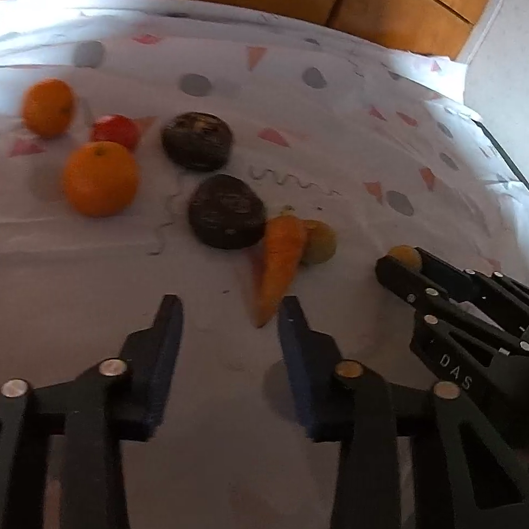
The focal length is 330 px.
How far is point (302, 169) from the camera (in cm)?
24.4
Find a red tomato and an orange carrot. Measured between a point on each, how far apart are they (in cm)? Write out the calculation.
Red tomato: at (112, 128), depth: about 18.8 cm
Orange carrot: at (284, 233), depth: about 16.6 cm
Gap across the image: about 11.6 cm
Depth gap = 18.8 - 16.6 = 2.2 cm
Distance = sqrt(gap across the image^2 + depth gap^2) = sqrt(11.6^2 + 2.2^2) = 11.8 cm
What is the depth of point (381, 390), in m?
0.07
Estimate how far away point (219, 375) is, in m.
0.13
